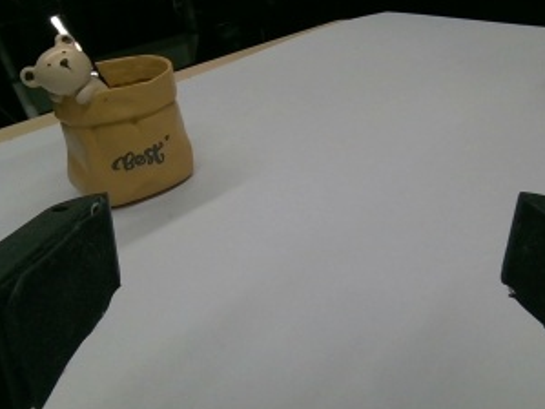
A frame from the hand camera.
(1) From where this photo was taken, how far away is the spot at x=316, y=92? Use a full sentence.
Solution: The image puts the spot at x=316, y=92 at a depth of 15.5 in.
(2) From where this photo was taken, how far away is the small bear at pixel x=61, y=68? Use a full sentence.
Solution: The image puts the small bear at pixel x=61, y=68 at a depth of 8.2 in.
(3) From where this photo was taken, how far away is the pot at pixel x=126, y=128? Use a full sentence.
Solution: The image puts the pot at pixel x=126, y=128 at a depth of 9.4 in.
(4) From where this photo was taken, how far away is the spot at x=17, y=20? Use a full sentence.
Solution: The image puts the spot at x=17, y=20 at a depth of 55.7 in.
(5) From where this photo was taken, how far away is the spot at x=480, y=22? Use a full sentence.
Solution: The image puts the spot at x=480, y=22 at a depth of 22.2 in.
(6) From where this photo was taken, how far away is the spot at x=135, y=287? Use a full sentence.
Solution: The image puts the spot at x=135, y=287 at a depth of 7.9 in.
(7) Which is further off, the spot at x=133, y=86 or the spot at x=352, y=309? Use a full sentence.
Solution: Looking at the spot at x=133, y=86 and the spot at x=352, y=309, the one further back is the spot at x=133, y=86.
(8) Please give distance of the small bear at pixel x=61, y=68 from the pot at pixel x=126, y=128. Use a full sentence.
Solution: Measured point to point, the small bear at pixel x=61, y=68 and the pot at pixel x=126, y=128 are 1.8 in apart.
